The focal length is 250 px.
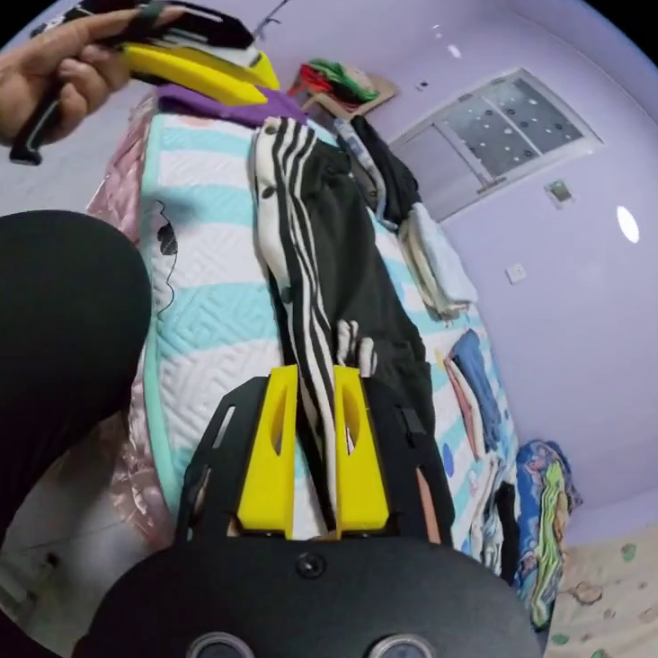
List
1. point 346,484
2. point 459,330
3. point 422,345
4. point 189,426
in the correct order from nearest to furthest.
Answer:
point 346,484, point 189,426, point 422,345, point 459,330

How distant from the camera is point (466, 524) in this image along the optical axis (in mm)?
458

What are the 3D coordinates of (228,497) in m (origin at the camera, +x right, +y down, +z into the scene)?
(-0.028, 0.045, 0.056)

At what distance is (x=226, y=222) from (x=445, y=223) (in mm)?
1842

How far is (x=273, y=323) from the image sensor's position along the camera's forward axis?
0.895 ft

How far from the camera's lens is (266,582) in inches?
1.31

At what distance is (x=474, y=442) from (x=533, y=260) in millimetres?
1373

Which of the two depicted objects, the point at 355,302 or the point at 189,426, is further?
the point at 355,302

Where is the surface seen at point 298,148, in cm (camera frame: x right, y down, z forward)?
(-4.6, -30.3, 37.2)

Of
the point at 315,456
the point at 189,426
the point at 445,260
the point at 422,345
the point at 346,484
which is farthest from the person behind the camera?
the point at 445,260

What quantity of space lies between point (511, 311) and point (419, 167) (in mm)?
1315

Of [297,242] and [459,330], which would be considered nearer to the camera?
[297,242]

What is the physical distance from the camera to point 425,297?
725mm

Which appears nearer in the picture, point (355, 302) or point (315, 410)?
point (315, 410)

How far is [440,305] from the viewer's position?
700 millimetres

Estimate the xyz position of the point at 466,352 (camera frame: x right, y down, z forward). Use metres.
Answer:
(0.419, 0.059, 0.707)

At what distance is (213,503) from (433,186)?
222.0 cm

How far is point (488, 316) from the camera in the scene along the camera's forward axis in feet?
4.992

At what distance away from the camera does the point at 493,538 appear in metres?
0.433

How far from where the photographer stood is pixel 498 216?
1.450 metres

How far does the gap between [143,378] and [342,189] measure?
433mm

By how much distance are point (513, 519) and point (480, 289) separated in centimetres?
141.9

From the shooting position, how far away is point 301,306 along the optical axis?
25.5 centimetres
